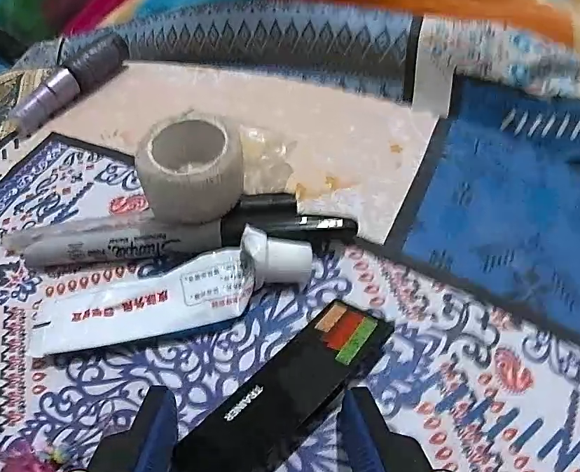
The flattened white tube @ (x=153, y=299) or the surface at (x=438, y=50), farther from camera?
The surface at (x=438, y=50).
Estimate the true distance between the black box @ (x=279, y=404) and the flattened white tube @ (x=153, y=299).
~5.5 centimeters.
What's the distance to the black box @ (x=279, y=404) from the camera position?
~11.6 centimeters.
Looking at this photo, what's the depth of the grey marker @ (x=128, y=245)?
~15.0 centimeters.
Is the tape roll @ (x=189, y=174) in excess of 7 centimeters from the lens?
Yes.
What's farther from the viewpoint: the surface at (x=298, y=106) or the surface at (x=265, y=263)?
The surface at (x=298, y=106).
